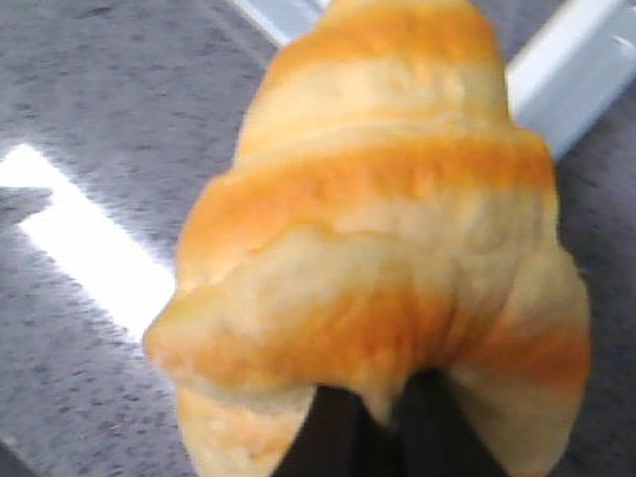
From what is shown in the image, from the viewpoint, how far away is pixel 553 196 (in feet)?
0.418

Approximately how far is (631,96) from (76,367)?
241 millimetres

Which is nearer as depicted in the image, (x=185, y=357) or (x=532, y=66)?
(x=185, y=357)

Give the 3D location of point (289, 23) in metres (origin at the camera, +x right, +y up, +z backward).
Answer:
(-0.010, 0.078, -0.284)

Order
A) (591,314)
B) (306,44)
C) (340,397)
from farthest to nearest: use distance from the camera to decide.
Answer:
(591,314) > (306,44) > (340,397)

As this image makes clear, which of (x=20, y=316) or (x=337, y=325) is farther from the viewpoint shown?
(x=20, y=316)

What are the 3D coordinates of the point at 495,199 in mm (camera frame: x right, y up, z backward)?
(27, 6, -118)

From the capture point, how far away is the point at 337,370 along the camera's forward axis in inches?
4.32

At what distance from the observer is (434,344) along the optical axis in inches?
4.45

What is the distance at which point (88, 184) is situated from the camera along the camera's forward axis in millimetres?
316

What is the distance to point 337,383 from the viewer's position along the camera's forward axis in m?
0.110

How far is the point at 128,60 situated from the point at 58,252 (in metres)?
0.080

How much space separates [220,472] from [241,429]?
1.1 centimetres

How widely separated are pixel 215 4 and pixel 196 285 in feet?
0.723

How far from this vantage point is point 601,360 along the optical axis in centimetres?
29.4

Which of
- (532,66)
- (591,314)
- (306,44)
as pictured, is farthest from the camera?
(591,314)

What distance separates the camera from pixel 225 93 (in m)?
0.317

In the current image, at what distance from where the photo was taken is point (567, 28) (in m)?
0.275

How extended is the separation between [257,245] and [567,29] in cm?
19.8

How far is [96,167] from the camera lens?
1.038 feet

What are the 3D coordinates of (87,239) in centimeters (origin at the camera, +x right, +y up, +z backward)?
(-8.8, 0.0, -31.4)

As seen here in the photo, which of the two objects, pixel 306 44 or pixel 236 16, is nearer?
pixel 306 44
